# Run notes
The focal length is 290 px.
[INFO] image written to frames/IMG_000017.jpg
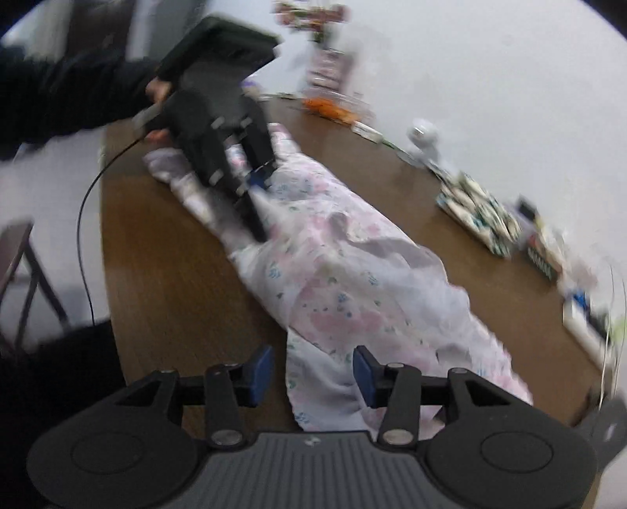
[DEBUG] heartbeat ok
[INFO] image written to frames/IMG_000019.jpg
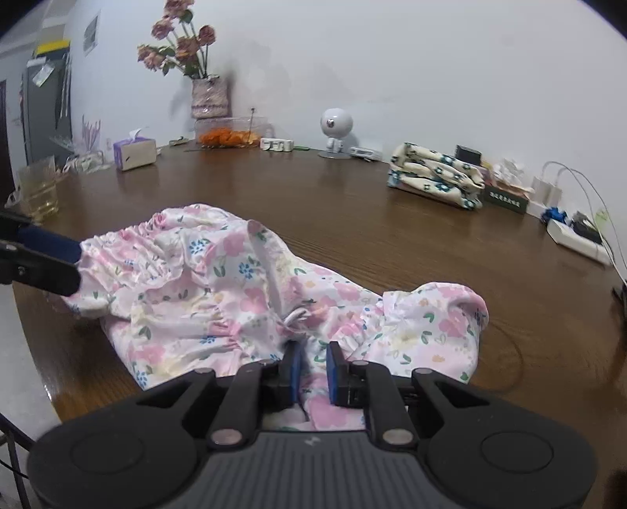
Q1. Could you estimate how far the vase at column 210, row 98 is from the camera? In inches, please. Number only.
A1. 31.1

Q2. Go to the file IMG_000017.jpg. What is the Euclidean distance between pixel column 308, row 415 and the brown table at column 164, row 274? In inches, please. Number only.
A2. 6.1

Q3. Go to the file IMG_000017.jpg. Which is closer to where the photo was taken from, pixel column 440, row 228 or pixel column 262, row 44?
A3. pixel column 262, row 44

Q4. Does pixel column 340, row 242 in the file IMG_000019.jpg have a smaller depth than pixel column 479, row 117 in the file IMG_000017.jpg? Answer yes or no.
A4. Yes.

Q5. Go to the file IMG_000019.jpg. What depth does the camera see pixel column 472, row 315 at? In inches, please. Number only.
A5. 5.3

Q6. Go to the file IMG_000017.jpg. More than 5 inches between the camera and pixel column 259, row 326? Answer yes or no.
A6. Yes.

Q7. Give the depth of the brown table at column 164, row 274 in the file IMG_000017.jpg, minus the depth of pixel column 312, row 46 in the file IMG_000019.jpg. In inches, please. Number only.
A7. -16.5

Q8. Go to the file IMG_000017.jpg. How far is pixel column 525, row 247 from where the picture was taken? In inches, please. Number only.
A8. 16.1

